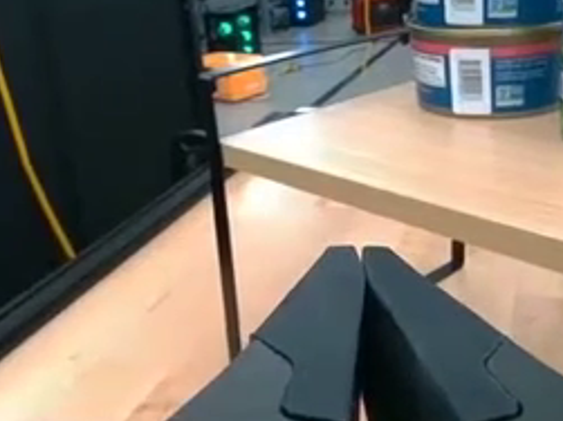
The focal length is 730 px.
Q: Tell me: the surface at [503, 50] or the surface at [534, 164], which is nearer the camera?
(a) the surface at [503, 50] (b) the surface at [534, 164]
A: b
Q: In the actual world, the surface at [79, 314] is how far from the surface at [93, 370]?
(a) 4.2 centimetres (b) 7.8 centimetres (c) 2.2 centimetres
A: b
Q: Estimate how far from the lens the surface at [301, 381] is.
(a) 4.4 centimetres (b) 6.7 centimetres (c) 2.9 centimetres (d) 10.2 centimetres
A: b
Q: In the actual world, the surface at [503, 50] is how far from the surface at [339, 7]?
(a) 541.3 centimetres (b) 281.8 centimetres
A: a
